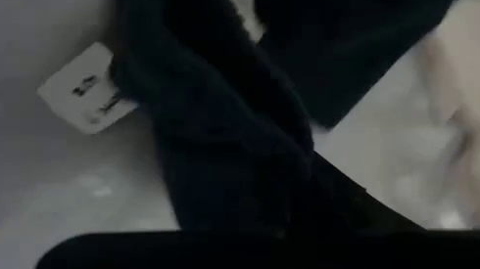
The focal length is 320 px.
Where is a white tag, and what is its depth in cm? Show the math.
Position in the image: (85, 92)
Opposite edges: (67, 64), (113, 122)
Apparent span = √((113 - 67)² + (122 - 64)²) = 74 px
Physical span ≈ 3.8 cm
Depth = focal length × physical span / apparent span = 320 × 3.8 / 74 = 16.4 cm
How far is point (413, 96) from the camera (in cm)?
36.6
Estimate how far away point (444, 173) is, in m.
0.418
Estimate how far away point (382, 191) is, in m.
0.337
